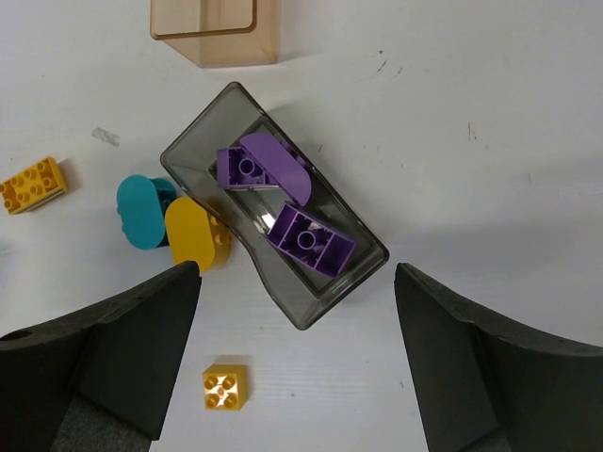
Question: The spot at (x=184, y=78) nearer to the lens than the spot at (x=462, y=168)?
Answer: Nope

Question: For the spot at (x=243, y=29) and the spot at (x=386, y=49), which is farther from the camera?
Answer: The spot at (x=386, y=49)

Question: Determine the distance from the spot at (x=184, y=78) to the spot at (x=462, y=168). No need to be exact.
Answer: 249 mm

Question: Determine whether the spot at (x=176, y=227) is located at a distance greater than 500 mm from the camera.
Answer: Nope

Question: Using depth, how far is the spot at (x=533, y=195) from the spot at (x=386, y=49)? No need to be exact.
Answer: 159 mm

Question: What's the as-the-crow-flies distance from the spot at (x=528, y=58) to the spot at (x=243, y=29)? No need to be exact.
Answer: 209 mm

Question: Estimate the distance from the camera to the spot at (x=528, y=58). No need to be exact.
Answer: 272 mm

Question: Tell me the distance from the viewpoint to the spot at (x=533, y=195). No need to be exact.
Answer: 274 mm

